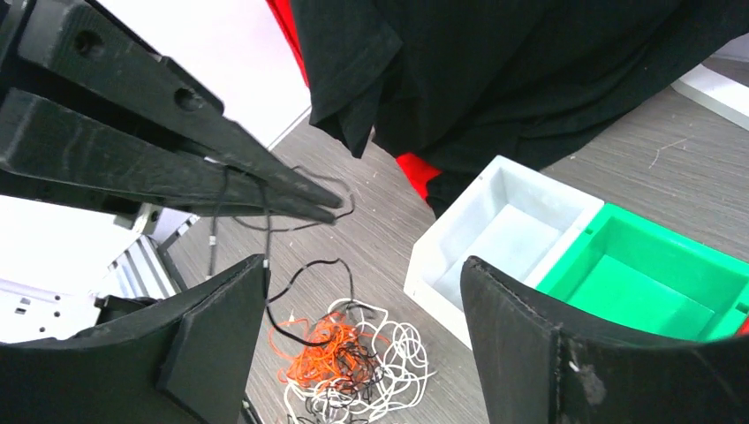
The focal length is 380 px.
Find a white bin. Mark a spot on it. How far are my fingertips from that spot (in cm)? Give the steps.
Where the fingertips would meet: pixel (362, 263), depth: about 14.9 cm
White bin: pixel (513, 223), depth: about 45.7 cm
Ahead = object depth - fingertip depth = 45.7 - 14.9 = 30.8 cm
Right of the fingertips: about 17.5 cm
Down from the fingertips: about -1.0 cm
Distance = sqrt(ahead^2 + right^2 + down^2) = sqrt(30.8^2 + 17.5^2 + (-1.0)^2) = 35.4 cm
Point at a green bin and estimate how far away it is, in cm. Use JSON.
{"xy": [635, 274], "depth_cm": 37.4}
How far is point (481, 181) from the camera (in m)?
0.415
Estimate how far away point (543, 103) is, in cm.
45.9
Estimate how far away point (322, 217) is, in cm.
17.5
